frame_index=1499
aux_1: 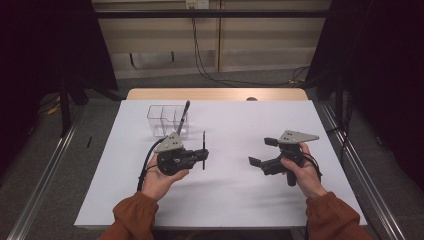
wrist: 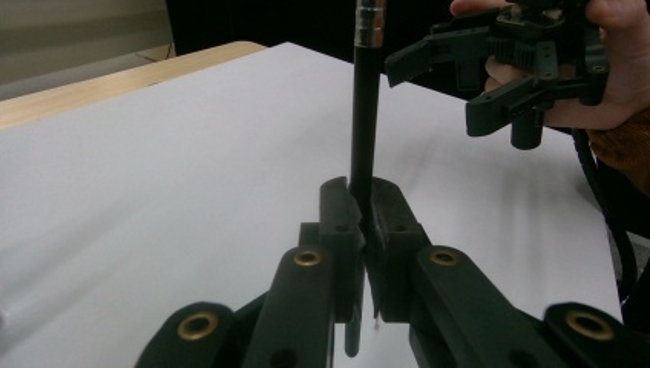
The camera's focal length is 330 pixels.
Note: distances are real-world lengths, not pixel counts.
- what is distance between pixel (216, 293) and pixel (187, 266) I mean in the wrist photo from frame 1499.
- Approximately 2.9 cm.
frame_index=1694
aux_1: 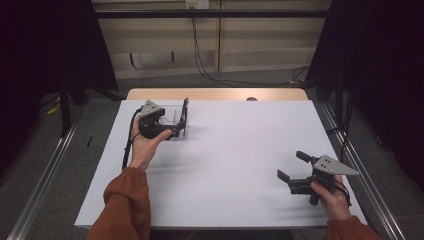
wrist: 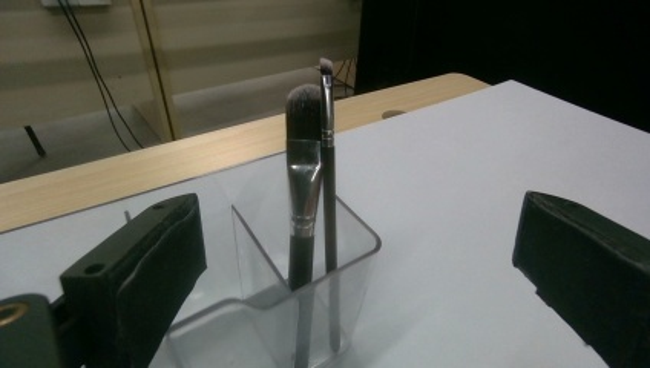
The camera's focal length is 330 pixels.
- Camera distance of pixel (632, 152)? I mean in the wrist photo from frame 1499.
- Approximately 27.1 cm.
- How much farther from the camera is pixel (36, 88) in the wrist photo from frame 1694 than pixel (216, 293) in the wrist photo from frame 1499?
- 81.8 cm.
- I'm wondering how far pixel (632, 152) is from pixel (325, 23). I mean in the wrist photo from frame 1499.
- Approximately 98.5 cm.
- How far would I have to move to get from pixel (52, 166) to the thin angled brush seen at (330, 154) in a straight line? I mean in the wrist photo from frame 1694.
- Approximately 157.5 cm.
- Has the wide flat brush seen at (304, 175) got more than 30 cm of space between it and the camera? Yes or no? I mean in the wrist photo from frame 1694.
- No.
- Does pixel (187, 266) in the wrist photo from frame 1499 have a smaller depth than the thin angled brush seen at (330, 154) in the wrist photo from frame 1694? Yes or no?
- No.
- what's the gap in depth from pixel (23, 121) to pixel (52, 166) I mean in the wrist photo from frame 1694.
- Approximately 25.6 cm.
